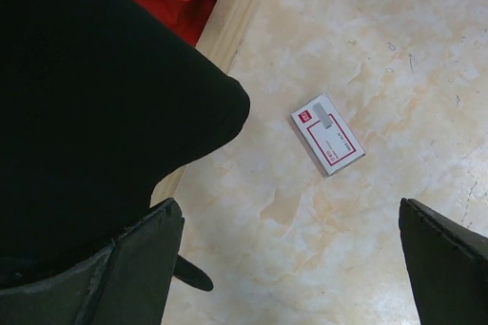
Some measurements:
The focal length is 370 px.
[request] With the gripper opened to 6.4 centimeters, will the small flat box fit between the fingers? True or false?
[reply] True
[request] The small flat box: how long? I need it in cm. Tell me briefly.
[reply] It's about 6.9 centimeters long.
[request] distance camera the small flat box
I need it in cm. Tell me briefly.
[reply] Somewhere near 33.7 centimeters.
